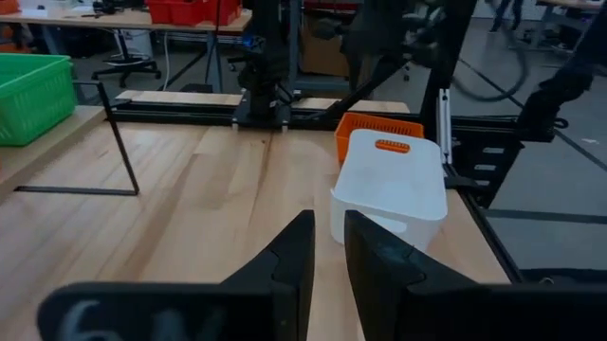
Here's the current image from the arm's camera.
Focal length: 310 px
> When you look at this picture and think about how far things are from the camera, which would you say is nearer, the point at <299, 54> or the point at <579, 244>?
The point at <579, 244>.
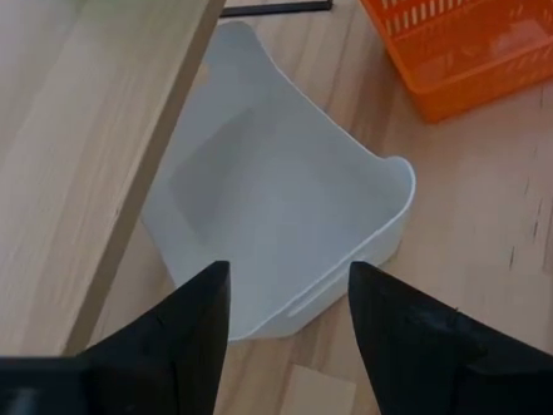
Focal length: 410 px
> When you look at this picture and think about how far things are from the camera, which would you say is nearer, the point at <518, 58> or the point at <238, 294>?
The point at <518, 58>.
